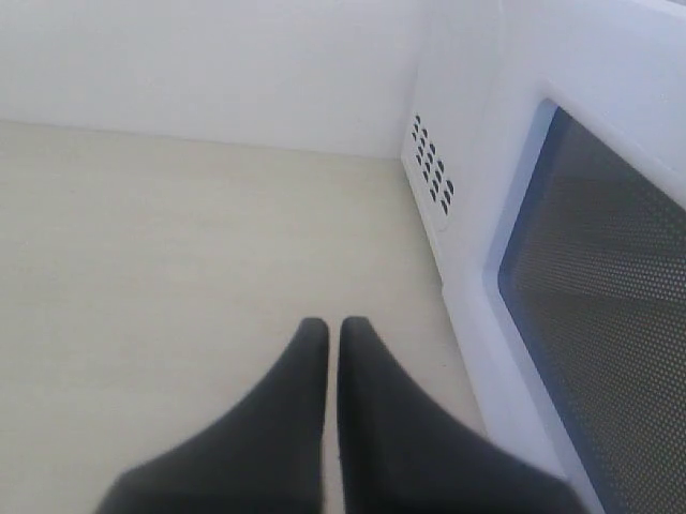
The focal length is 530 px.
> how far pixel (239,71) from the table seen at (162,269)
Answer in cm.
27.4 cm
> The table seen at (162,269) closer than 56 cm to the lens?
yes
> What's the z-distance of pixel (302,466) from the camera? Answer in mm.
60 mm
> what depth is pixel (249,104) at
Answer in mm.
625 mm
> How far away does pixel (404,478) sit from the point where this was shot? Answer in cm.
5.7 cm
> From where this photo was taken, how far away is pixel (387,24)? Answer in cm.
58.2 cm
